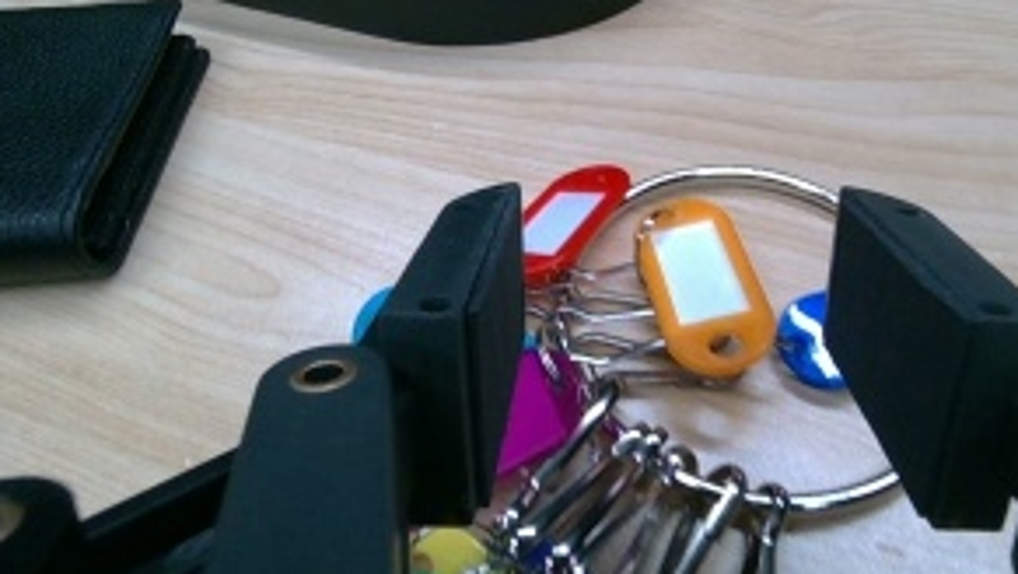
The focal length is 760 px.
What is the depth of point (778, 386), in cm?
15.7
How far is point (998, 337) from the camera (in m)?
0.071
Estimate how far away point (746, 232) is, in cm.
18.6
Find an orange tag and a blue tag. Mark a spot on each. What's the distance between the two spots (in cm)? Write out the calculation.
Orange tag: at (715, 316), depth ≈ 14.8 cm
Blue tag: at (802, 351), depth ≈ 15.5 cm
Gap in the image plane ≈ 2.1 cm
Depth gap = 15.5 − 14.8 = 0.7 cm
Straight-line distance = √(gap in the image plane² + depth gap²) = √(2.1² + 0.7²) = 2.2 cm
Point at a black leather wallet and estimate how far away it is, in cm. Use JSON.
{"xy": [36, 96], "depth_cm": 19.3}
